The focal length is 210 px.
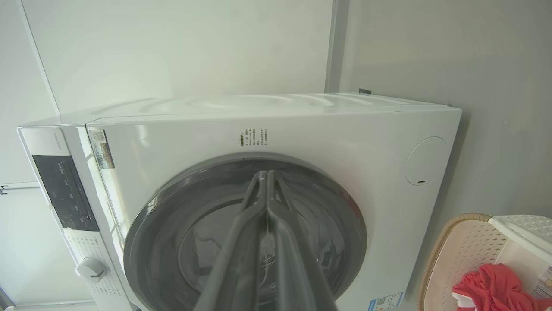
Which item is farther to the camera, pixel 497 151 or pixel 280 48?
pixel 280 48

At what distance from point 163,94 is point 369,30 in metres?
0.884

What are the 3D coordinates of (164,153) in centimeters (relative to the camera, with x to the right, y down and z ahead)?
(-19.1, -3.3, 36.3)

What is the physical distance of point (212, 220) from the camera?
1.384ft

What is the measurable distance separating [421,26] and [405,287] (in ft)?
2.440

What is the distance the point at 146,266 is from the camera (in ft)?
1.328

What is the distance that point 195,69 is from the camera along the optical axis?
2.988 ft

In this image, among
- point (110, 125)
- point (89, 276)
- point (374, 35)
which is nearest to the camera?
point (110, 125)

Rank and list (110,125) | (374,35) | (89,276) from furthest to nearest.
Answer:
(374,35)
(89,276)
(110,125)

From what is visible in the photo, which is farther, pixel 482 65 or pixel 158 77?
pixel 158 77

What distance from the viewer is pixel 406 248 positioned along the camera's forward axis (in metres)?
0.554

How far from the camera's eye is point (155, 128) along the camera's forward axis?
34.8 cm

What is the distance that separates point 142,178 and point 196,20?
0.782m

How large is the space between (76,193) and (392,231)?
0.691 m

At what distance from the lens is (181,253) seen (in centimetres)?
43.8

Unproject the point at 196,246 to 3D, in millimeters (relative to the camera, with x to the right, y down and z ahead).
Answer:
(-170, 158, 450)

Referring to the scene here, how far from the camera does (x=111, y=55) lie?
841 millimetres

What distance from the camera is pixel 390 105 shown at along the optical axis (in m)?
0.478

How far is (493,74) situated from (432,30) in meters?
0.220

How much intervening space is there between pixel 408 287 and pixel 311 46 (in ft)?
3.274

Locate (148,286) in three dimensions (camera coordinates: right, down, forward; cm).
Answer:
(-25.5, 22.9, 42.0)

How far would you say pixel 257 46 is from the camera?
0.915 metres

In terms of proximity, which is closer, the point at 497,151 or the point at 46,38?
the point at 497,151
